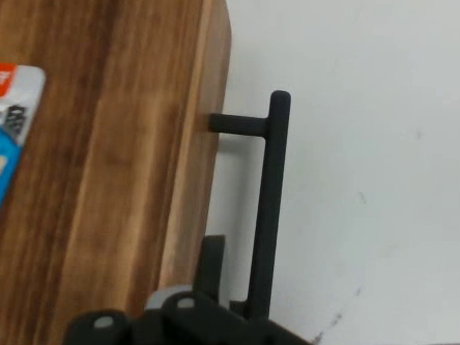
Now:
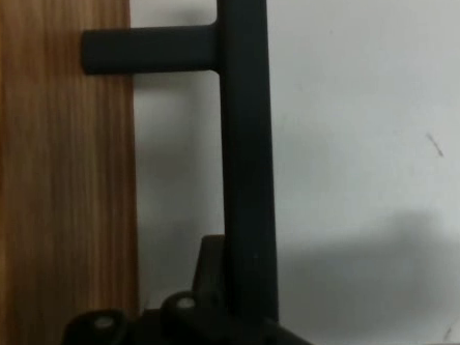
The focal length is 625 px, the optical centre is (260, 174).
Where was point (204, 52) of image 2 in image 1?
[260, 128]
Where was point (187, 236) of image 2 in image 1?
[231, 224]
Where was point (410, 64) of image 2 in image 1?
[352, 158]
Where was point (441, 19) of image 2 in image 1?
[370, 139]
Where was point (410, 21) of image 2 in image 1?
[355, 138]
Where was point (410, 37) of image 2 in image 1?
[354, 145]
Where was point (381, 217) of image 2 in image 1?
[329, 227]
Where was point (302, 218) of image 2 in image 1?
[290, 222]
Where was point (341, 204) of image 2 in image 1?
[310, 218]
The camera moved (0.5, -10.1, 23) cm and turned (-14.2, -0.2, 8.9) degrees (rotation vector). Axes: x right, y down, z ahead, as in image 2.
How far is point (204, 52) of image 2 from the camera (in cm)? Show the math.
In image 1: (260, 128)
Lens distortion: small
Without the rotation = (260, 128) rotated by (14.2, 0.2, -8.9) degrees = (242, -33)
Shift in y = -33 - 52 = -85 px
Pixels from centre = -33 - 174 = -207 px
Depth = (focal length × move down - pixels from centre × move ahead) / shift = (625 × (-10.1) - (-207) × 23) / (-85) = (-6312.5 - (-4761)) / (-85) = -1551.5 / (-85) = 18.3 cm
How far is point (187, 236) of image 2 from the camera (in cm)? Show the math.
In image 1: (231, 224)
Lens distortion: small
Without the rotation = (231, 224) rotated by (14.2, 0.2, -8.9) degrees = (229, 72)
Shift in y = 72 - 236 = -164 px
Pixels from centre = 72 - 174 = -102 px
Depth = (focal length × move down - pixels from centre × move ahead) / shift = (625 × (-10.1) - (-102) × 23) / (-164) = (-6312.5 - (-2346)) / (-164) = -3966.5 / (-164) = 24.2 cm
